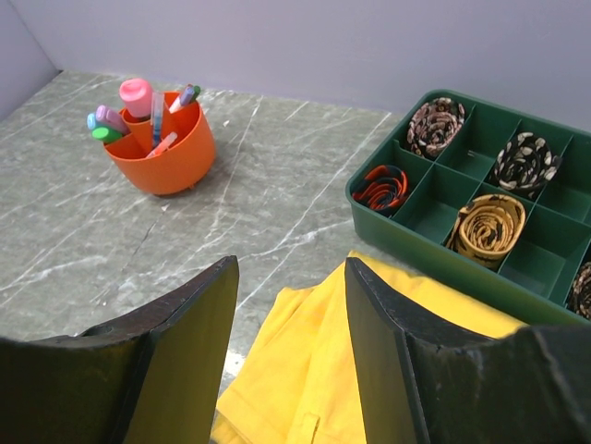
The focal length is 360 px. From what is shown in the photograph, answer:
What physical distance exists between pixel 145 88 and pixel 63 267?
0.280m

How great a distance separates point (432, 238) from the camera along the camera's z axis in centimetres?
45.7

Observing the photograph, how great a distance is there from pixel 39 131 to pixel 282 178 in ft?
1.759

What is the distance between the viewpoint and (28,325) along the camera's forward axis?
18.46 inches

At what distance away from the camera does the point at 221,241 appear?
504 mm

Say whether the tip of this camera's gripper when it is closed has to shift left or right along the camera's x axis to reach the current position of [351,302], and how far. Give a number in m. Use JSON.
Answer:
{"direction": "right", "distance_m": 0.023}

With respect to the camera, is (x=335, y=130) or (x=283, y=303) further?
(x=335, y=130)

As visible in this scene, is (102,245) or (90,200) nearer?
(102,245)

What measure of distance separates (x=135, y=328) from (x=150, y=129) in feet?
1.570

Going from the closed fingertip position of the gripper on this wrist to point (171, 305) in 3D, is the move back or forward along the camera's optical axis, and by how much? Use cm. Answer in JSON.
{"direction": "back", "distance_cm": 5.7}

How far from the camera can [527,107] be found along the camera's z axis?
520 millimetres

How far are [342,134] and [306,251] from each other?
0.736 ft

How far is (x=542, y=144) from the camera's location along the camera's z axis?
44.7 cm

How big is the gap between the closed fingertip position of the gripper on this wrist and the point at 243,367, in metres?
0.275

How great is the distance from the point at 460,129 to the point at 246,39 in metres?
0.386

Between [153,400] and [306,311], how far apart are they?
13.51 inches

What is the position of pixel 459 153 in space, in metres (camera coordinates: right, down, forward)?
(0.223, -0.095, 0.512)

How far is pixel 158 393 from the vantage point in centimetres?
7.1

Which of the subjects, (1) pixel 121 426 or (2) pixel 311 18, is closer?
(1) pixel 121 426

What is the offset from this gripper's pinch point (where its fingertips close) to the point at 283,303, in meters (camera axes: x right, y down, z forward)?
(-0.016, 0.077, 0.266)

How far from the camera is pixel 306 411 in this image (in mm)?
332

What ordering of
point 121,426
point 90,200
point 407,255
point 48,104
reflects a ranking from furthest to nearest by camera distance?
point 48,104, point 90,200, point 407,255, point 121,426

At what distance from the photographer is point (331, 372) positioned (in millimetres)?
348

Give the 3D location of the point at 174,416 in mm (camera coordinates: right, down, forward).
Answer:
(-28, 43, 79)

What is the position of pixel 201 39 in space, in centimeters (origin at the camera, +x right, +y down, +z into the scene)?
(-18.2, -32.7, 65.3)

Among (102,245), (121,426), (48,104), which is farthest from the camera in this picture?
(48,104)

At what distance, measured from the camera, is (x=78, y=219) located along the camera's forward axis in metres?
0.566
